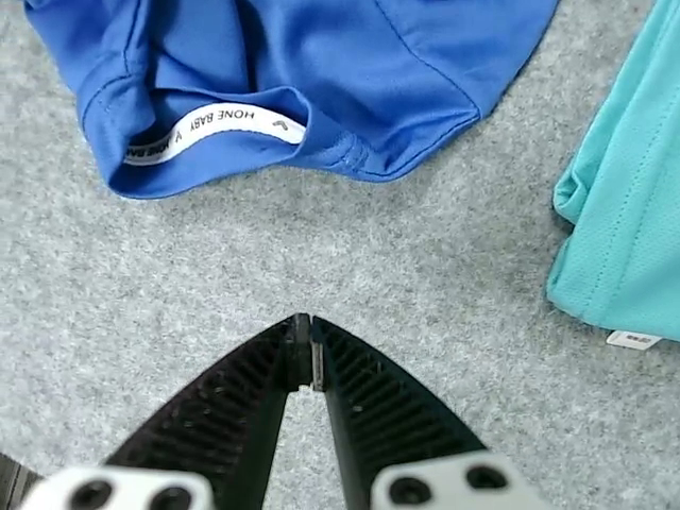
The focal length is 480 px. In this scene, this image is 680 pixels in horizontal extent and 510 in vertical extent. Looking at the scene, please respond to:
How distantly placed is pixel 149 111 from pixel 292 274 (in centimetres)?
7.9

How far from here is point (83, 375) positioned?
0.728 feet

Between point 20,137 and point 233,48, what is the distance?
0.357 feet

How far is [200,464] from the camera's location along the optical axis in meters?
0.08

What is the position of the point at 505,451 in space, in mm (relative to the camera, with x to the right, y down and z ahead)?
(70, 80, 192)

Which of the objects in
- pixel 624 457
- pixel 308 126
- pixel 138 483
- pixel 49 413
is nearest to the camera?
pixel 138 483

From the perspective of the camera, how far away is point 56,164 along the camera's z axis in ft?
0.67

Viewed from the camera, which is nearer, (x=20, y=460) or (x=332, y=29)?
(x=332, y=29)

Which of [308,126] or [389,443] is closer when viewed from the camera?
[389,443]

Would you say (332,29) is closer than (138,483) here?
No

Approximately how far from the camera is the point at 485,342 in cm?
18.6

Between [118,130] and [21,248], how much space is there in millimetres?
95

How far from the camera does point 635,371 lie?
0.581 feet

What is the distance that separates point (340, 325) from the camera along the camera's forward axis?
0.642ft

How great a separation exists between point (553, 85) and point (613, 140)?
28 mm

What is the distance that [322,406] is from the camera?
204 mm

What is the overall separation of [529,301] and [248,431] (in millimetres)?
128

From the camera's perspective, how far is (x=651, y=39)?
0.487 ft

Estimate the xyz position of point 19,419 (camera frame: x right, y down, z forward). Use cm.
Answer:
(-14.8, 8.1, 23.2)

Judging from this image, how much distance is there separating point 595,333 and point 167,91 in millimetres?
172

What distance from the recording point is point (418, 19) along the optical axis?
0.519ft

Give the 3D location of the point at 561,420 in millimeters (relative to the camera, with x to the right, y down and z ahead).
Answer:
(90, 65, 186)

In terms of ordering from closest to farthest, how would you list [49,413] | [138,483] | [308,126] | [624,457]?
1. [138,483]
2. [308,126]
3. [624,457]
4. [49,413]
